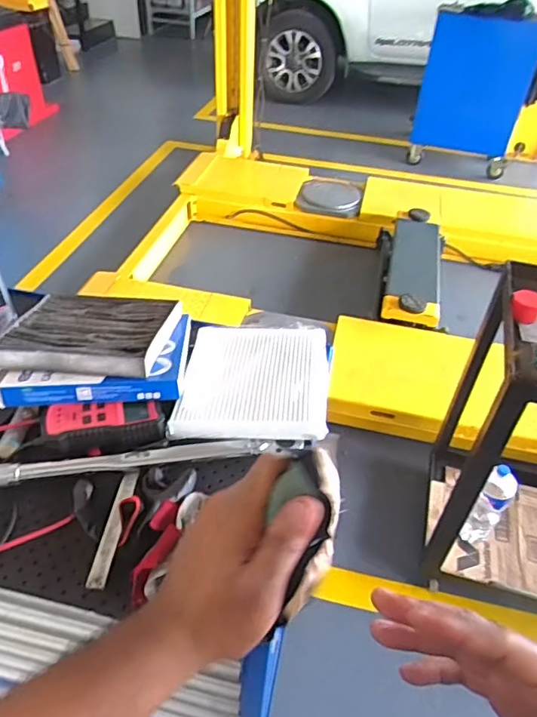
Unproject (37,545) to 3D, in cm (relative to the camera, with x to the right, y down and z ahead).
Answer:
(-25.7, 20.8, 58.4)

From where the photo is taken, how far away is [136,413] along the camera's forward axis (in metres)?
0.703

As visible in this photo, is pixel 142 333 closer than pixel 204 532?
No

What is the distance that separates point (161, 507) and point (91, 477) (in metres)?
0.112

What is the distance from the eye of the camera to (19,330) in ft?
2.385

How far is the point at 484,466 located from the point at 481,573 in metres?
0.488

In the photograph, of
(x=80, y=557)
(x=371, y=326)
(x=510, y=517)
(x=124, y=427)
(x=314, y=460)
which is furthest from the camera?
(x=371, y=326)

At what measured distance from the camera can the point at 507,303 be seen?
1236 mm

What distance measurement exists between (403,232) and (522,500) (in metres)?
1.533

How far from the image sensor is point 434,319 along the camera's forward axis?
225.1 centimetres

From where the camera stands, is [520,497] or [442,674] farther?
[520,497]

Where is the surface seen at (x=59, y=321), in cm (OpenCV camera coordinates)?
(-30.6, -5.5, 76.9)

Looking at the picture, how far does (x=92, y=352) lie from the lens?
2.264 feet

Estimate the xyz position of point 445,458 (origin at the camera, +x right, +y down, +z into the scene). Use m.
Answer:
(0.610, 0.344, 1.809)

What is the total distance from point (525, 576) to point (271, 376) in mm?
1337

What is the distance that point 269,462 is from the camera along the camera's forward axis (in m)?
0.328

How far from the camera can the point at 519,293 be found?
120.7 cm

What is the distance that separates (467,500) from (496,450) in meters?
0.220

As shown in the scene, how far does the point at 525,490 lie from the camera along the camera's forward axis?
1784 mm

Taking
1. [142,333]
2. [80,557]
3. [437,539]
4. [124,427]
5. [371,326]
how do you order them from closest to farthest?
[80,557] → [124,427] → [142,333] → [437,539] → [371,326]

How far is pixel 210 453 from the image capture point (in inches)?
26.11

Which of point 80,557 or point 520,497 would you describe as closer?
point 80,557

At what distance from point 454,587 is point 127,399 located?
125.4 cm
